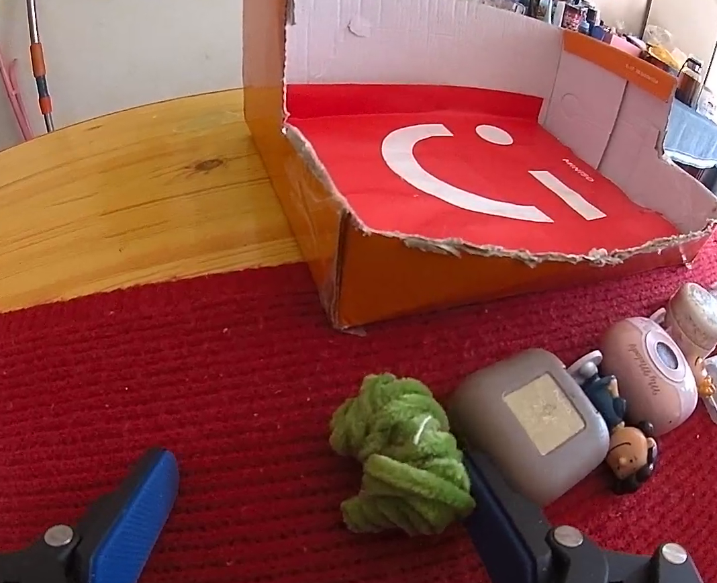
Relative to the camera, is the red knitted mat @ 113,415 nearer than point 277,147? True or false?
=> true
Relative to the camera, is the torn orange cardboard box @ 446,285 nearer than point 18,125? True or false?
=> true
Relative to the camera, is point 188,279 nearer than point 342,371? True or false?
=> false
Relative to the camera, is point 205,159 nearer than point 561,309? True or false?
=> false
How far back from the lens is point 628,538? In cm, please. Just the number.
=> 9.3
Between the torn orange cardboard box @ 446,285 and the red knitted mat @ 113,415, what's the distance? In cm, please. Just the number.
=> 11.0
